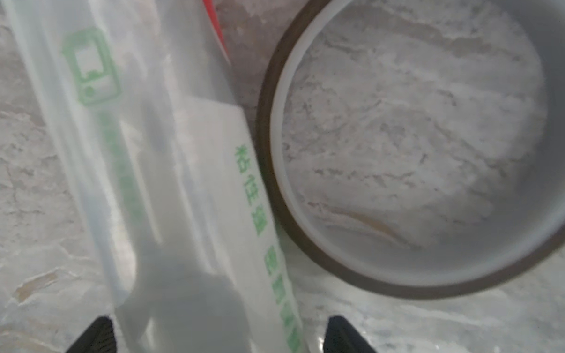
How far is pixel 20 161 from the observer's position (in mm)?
104

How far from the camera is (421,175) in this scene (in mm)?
112

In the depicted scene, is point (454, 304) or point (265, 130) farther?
point (454, 304)

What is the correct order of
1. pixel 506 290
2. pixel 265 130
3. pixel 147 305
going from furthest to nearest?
1. pixel 506 290
2. pixel 265 130
3. pixel 147 305

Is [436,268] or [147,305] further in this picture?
[436,268]

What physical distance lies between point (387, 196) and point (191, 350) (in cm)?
7.5

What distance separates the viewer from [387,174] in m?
0.111

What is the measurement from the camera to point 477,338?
12.7cm

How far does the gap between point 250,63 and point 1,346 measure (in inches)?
6.09

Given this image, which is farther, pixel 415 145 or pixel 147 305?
pixel 415 145

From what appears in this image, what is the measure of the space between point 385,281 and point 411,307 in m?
0.029

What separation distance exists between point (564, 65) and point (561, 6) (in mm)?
17

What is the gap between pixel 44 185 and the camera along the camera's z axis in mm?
107

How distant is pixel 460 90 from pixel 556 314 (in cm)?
7.8

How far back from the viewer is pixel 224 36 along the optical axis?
0.098 m

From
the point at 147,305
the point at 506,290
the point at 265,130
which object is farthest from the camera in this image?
the point at 506,290

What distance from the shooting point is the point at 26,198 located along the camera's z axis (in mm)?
107

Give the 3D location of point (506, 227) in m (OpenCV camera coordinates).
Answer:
(0.065, 0.014, 0.110)

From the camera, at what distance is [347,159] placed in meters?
0.109

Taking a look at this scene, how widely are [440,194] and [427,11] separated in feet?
0.174

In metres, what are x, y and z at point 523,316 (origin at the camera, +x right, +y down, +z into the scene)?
(0.078, 0.043, 0.126)

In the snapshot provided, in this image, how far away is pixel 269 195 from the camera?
0.325 ft

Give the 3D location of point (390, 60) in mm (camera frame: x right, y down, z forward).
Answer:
(32, -33, 103)
